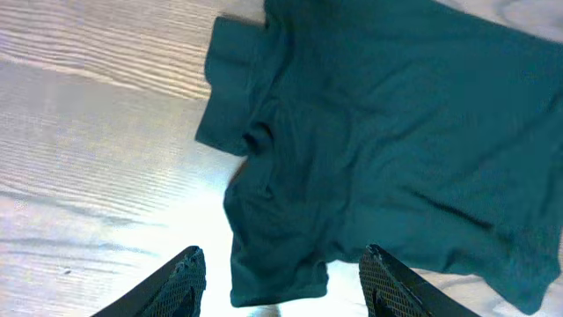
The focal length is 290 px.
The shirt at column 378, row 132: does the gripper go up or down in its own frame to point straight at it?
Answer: down
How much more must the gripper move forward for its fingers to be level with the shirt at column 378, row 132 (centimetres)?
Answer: approx. 34.1 cm
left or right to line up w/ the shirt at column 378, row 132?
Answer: right
